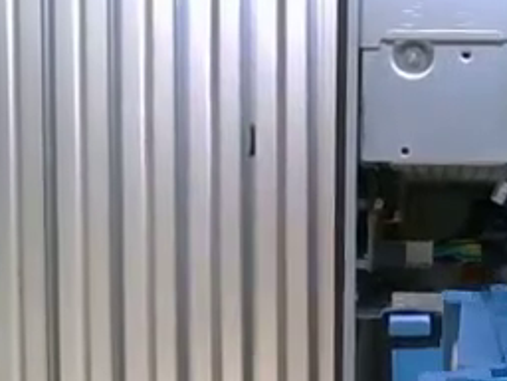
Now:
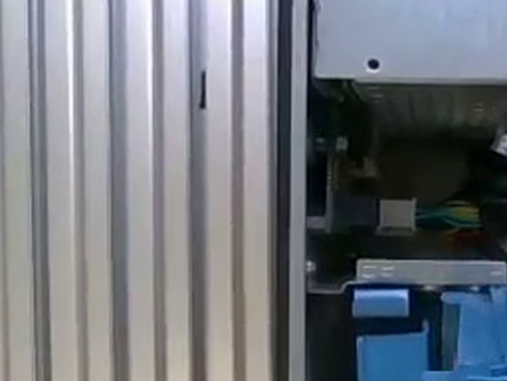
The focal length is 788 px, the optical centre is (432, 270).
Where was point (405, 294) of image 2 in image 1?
[427, 318]
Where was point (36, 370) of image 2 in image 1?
[114, 374]
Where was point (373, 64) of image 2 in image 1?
[404, 151]
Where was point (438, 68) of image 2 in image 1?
[452, 154]
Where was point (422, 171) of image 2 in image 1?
[435, 212]
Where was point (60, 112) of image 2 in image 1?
[134, 160]
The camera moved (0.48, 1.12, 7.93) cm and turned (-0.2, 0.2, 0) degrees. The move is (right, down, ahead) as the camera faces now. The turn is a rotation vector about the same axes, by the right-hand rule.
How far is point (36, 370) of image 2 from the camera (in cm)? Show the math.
Match in image 1: (114, 374)
Lens distortion: small
With the camera's turn undone = (114, 374) rotated by (0.2, -0.2, 0) degrees = (111, 371)
Disparity in x = 111 − 36 = 75 px
Pixels from centre = 111 − 432 = -321 px
Depth = (focal length × move right − pixels from centre × move ahead) / disparity = (788 × 0.48 − (-321) × 7.93) / 75 = (378.24 − (-2545.53)) / 75 = 2923.77 / 75 = 39.0 cm
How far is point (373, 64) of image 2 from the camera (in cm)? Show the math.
Match in image 1: (404, 151)
Lens distortion: small
With the camera's turn undone = (404, 151) rotated by (0.2, -0.2, 0) degrees = (401, 148)
Disparity in y = 148 − 64 = 84 px
Pixels from centre = 148 − 270 = -122 px
Depth = (focal length × move down − pixels from centre × move ahead) / disparity = (788 × 1.12 − (-122) × 7.93) / 84 = (882.56 − (-967.46)) / 84 = 1850.02 / 84 = 22.0 cm
